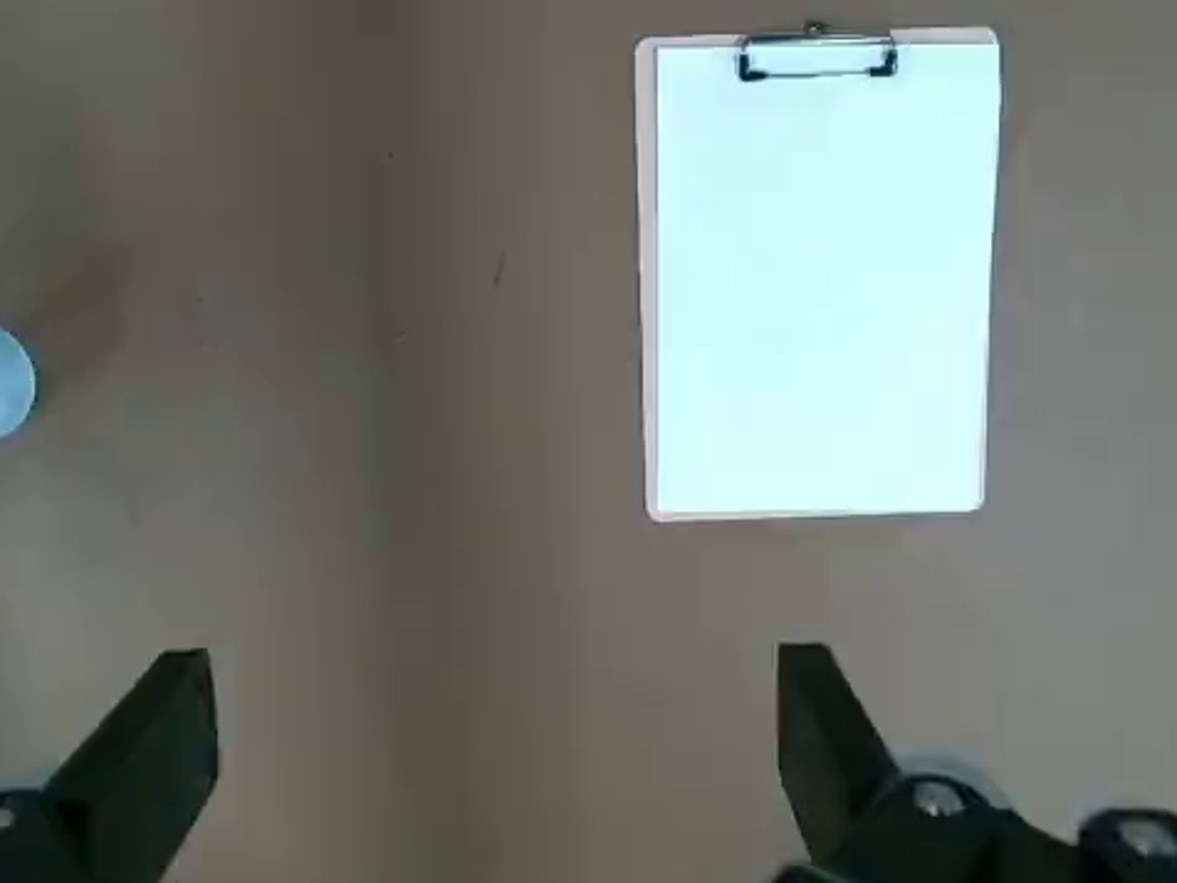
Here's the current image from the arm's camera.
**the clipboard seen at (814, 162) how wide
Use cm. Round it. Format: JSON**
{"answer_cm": 22}

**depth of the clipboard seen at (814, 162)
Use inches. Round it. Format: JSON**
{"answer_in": 24}

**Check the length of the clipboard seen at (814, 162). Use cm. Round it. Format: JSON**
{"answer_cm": 31}

